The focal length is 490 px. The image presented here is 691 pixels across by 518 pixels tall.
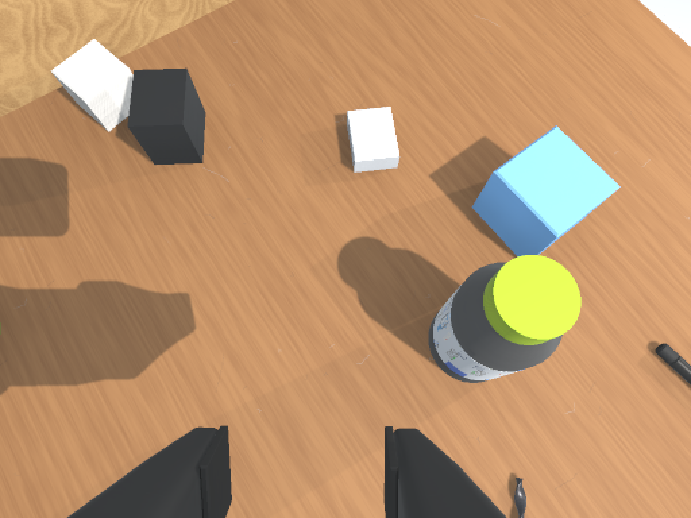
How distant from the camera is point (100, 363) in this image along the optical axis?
0.251m

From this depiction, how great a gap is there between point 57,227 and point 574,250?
0.290 metres

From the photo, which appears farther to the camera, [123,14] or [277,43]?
[123,14]

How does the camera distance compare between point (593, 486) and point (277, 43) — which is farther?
point (277, 43)

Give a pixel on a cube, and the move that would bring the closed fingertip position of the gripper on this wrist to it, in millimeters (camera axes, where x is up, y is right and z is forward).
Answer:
[97,84], offset (138, -128, 169)

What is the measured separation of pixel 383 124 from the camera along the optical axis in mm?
283

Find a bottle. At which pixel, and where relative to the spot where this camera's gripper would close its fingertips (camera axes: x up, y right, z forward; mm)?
(504, 319), offset (21, 61, 66)

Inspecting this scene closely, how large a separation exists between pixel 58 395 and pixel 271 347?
4.27 inches

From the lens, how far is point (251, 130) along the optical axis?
29.6 cm

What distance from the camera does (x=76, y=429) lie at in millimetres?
241

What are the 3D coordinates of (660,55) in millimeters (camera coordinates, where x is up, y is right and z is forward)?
(132, 204, 317)

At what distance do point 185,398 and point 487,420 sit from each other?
151mm

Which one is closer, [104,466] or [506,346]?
[506,346]

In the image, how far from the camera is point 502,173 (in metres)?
0.239

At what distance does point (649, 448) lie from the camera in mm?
240

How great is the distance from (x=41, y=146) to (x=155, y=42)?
97 millimetres

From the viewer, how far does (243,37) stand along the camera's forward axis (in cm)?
31.9

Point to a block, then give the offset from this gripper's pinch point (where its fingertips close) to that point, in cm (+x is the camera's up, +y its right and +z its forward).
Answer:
(543, 193), offset (7.3, 10.3, 13.6)

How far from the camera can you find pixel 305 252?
10.68 inches

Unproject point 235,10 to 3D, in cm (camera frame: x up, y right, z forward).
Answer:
(16.6, -7.3, 32.6)
